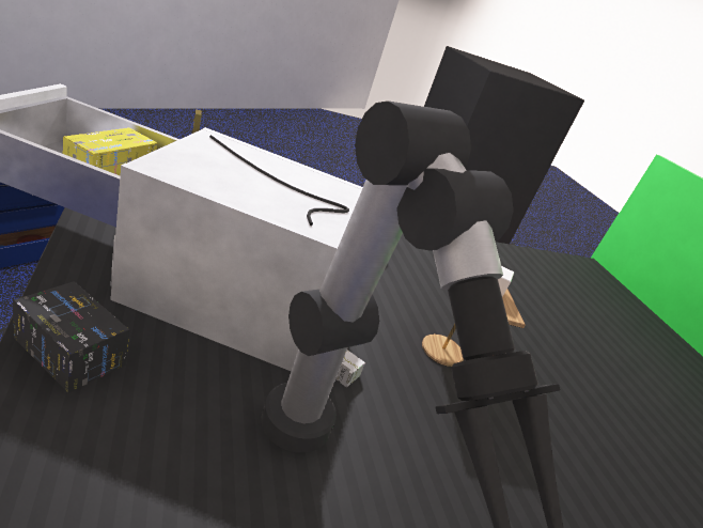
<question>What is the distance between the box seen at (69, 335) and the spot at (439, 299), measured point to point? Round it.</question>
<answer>0.69 metres</answer>
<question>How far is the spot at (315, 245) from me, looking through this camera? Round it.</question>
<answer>0.65 metres</answer>
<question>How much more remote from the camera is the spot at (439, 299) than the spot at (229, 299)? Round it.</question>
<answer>0.34 metres</answer>
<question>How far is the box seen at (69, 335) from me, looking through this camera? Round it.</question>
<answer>0.61 metres</answer>
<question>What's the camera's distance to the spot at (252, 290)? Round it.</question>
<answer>0.70 metres</answer>
